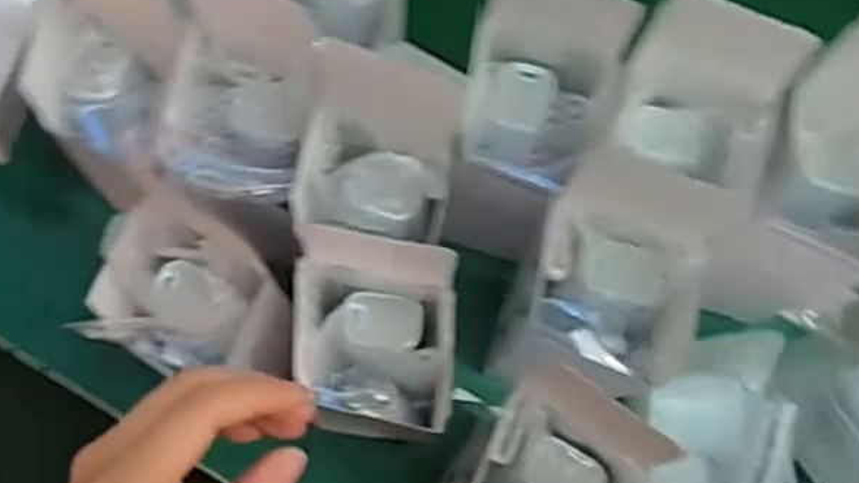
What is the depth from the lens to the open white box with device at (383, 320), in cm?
45.9
